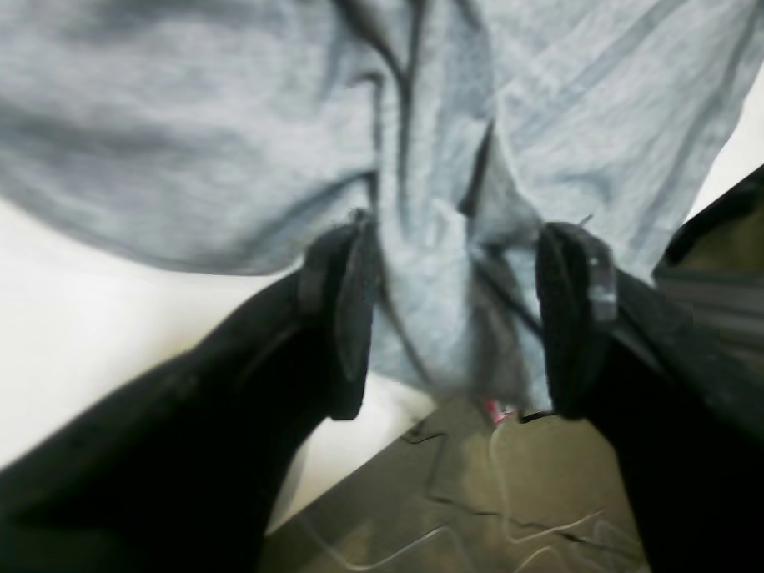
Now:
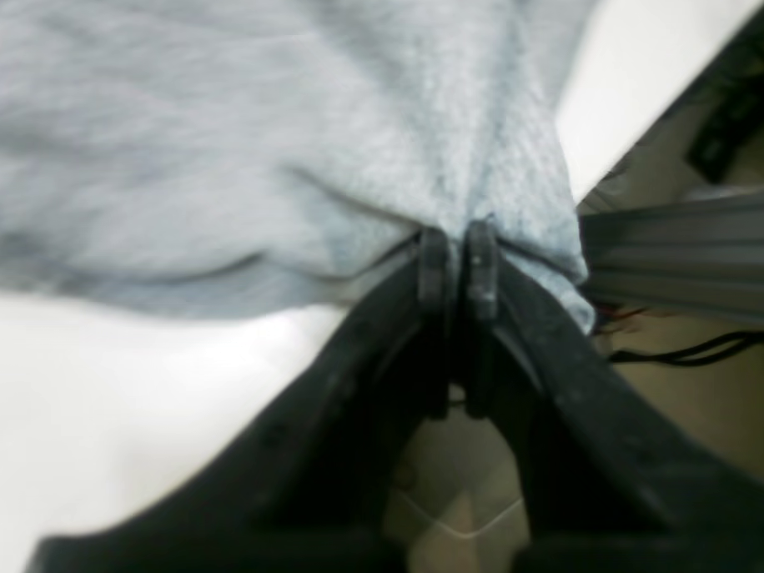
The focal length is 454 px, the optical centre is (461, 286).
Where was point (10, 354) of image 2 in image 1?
out of view
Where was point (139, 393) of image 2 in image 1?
[136, 331]
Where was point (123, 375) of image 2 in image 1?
[122, 304]
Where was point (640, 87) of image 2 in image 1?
[740, 140]
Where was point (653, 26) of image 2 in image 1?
out of view
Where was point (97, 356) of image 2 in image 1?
[93, 272]
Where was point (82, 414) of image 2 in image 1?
[48, 343]
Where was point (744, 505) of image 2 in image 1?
on the gripper
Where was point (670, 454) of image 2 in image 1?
on the gripper
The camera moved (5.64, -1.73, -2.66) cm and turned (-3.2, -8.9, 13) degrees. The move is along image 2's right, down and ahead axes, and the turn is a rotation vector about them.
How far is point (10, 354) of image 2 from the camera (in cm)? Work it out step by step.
Same point in image 1: out of view, so can't triangulate
Depth ≈ 17.2 cm
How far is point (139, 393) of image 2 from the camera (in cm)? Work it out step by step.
Same point in image 1: (136, 331)
Lens distortion: small
With the camera's turn undone = (136, 331) rotated by (3.2, 8.9, -13) degrees = (248, 360)
Disparity in x = 248 - 139 = 109 px
Pixels from centre = 248 - 461 = -213 px
Depth = (focal length * move right - pixels from centre * move ahead) / disparity = (454 * 5.64 - (-213) * (-2.66)) / 109 = (2560.56 - 566.58) / 109 = 1993.98 / 109 = 18.3 cm
